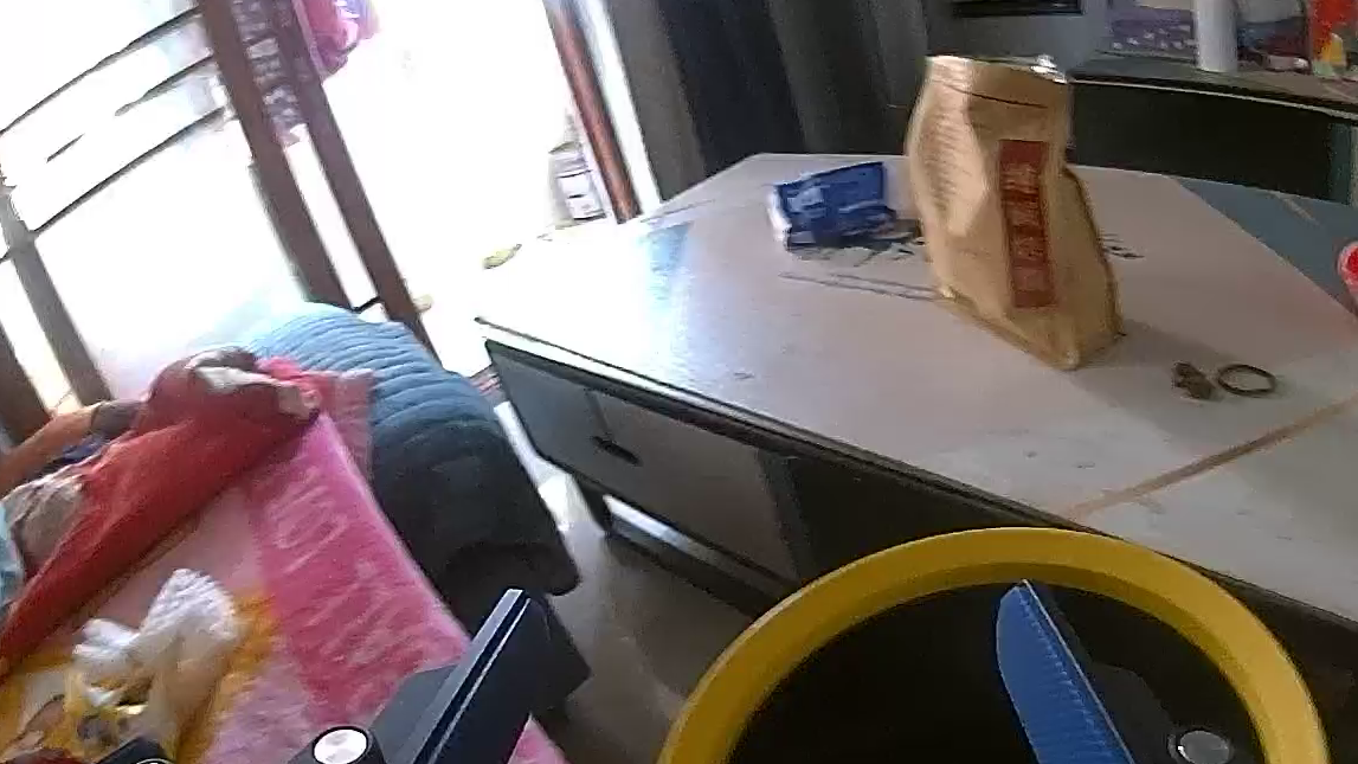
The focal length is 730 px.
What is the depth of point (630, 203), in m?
1.998
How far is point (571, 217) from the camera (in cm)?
297.3
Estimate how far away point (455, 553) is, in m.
0.706
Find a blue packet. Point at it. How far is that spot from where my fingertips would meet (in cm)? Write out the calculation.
Where the fingertips would meet: pixel (770, 624), depth ~ 12.9 cm
Blue packet: pixel (838, 205), depth ~ 91.9 cm
Forward = object depth - fingertip depth = 91.9 - 12.9 = 79.0 cm
Right of the fingertips ~ 9.5 cm
Down from the fingertips ~ -31.9 cm
Distance = sqrt(forward**2 + right**2 + down**2) = sqrt(79.0**2 + 9.5**2 + (-31.9)**2) = 85.7 cm
